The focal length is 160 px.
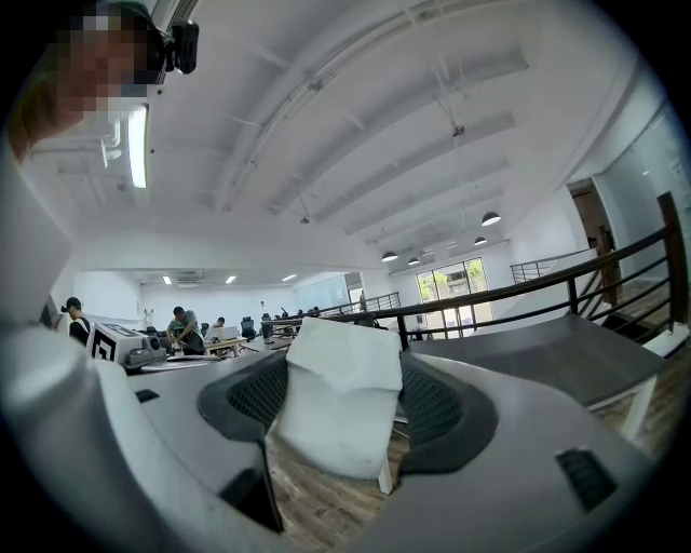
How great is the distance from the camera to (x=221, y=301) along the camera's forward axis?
6.280 m

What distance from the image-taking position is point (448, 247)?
22.533 feet

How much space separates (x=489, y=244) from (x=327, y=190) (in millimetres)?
7225

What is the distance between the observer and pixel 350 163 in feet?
10.096

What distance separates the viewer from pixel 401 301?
818.9 centimetres

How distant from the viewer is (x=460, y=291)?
22.631ft

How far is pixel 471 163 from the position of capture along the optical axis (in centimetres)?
308.0

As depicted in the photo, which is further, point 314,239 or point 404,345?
point 314,239

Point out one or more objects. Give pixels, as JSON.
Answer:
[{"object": "table", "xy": [551, 362]}, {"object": "tissue", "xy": [343, 416]}]

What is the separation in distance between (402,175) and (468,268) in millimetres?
5753

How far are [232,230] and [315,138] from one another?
2.582 metres

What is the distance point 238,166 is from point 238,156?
21.7cm

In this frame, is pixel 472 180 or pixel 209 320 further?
pixel 209 320

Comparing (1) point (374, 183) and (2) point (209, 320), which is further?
(2) point (209, 320)

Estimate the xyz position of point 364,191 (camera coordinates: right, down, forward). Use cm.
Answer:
(49.0, -221.7, 394.0)

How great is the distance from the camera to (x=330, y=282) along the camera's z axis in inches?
276.32

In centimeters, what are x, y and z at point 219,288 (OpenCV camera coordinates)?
(-572.1, 53.9, 635.9)

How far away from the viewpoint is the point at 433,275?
24.646 ft
